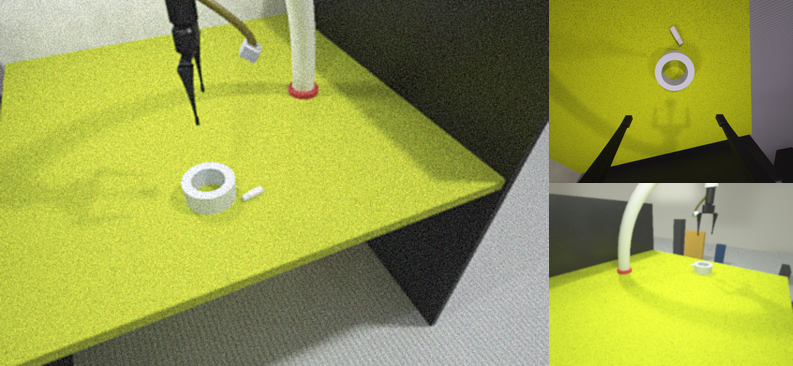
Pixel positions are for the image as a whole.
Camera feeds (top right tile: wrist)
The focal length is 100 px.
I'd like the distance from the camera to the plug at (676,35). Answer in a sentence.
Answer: From the lens, the plug at (676,35) is about 26.6 centimeters away.
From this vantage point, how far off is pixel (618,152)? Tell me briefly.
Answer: The distance from the camera to pixel (618,152) is 57.0 centimeters.
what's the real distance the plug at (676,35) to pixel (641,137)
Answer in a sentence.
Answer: As the crow flies, the plug at (676,35) to pixel (641,137) is 47.7 centimeters.
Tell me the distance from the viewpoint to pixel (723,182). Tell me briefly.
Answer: Pixel (723,182) appears at a camera distance of 43.5 centimeters.
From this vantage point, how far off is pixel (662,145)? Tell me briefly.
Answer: The photo places pixel (662,145) at a depth of 53.4 centimeters.
